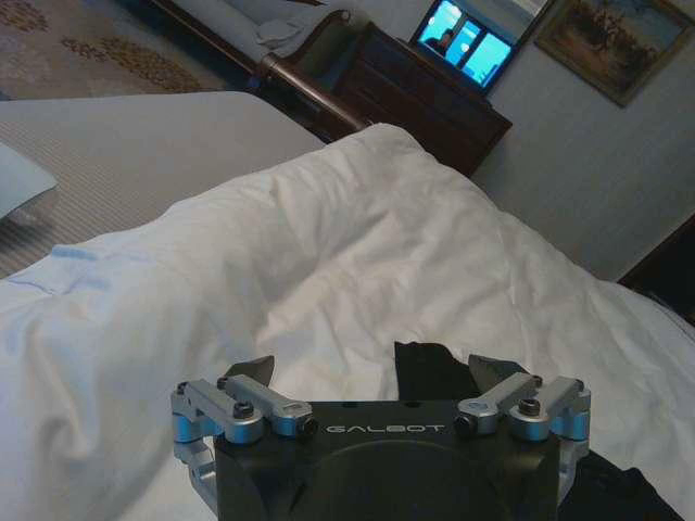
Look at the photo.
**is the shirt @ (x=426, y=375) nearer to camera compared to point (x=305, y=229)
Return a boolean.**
true

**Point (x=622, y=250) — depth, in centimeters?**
around 335.1 cm

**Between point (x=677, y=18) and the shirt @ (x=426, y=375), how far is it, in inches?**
around 137.9 in

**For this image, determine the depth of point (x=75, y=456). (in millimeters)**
around 204 mm

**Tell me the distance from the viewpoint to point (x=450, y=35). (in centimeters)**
around 300.4 cm

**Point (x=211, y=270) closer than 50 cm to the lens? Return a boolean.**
true

